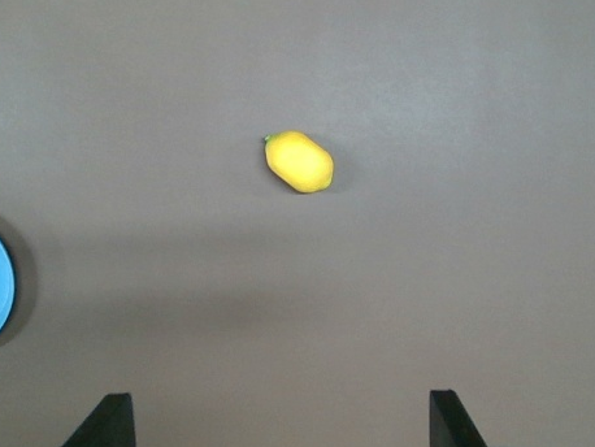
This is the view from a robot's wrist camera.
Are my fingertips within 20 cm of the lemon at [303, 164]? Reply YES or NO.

NO

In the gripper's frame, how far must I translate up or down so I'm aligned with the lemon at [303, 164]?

up by 6.9 cm

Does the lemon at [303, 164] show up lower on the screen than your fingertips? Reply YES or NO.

NO

